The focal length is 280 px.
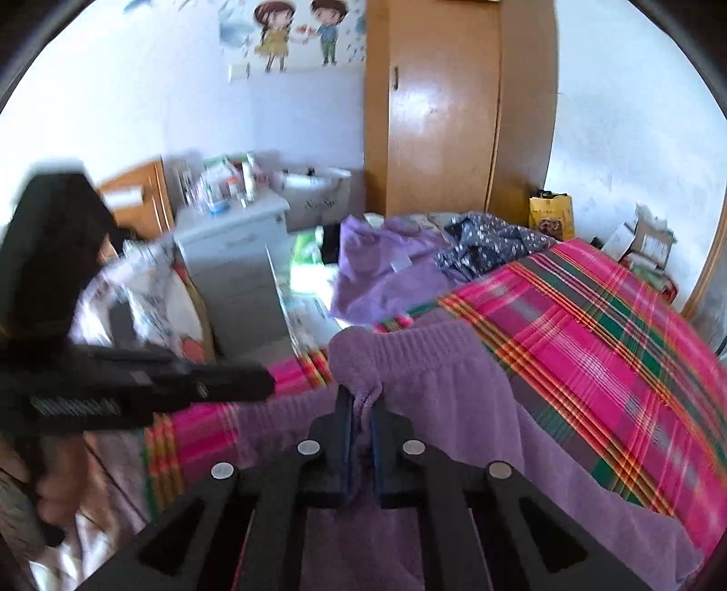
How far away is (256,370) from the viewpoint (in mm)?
131

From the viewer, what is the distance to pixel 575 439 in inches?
5.92

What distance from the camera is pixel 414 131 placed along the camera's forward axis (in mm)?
850

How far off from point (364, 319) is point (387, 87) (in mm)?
1221

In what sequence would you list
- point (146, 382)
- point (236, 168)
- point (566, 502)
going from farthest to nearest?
point (236, 168) > point (566, 502) > point (146, 382)

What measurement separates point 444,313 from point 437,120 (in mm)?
905

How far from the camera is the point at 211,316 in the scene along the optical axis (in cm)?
93.6

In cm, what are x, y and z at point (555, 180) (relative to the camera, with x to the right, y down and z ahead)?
(98.4, -70.2, 102.6)

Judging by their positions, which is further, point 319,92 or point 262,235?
point 319,92

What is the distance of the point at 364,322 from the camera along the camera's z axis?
399 millimetres

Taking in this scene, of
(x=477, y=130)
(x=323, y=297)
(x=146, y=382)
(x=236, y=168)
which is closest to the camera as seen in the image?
(x=146, y=382)

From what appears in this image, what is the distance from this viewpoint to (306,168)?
4.195ft

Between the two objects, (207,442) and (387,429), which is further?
(207,442)

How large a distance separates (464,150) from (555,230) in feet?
1.965

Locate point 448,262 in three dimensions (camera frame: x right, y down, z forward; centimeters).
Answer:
(14.5, -9.5, 44.1)

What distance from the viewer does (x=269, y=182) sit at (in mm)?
1103

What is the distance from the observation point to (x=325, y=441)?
0.269 ft

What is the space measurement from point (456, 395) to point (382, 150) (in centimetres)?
139.7

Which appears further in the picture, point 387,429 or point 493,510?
point 387,429

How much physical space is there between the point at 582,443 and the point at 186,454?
290 millimetres

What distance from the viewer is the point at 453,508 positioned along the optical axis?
0.051m

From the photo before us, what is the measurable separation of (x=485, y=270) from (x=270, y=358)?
95.9 centimetres

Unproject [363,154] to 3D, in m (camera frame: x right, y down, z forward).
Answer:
(0.013, -0.928, 1.377)
